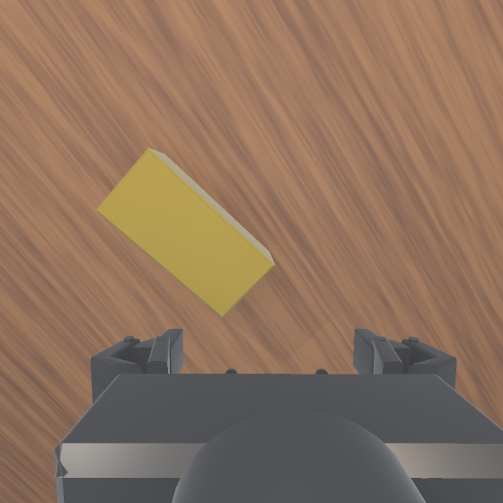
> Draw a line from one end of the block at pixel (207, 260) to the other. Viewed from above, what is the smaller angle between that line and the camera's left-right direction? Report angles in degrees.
about 44°
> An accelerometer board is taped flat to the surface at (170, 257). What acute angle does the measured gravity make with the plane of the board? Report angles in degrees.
about 90°
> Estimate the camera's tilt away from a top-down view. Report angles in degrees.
about 13°
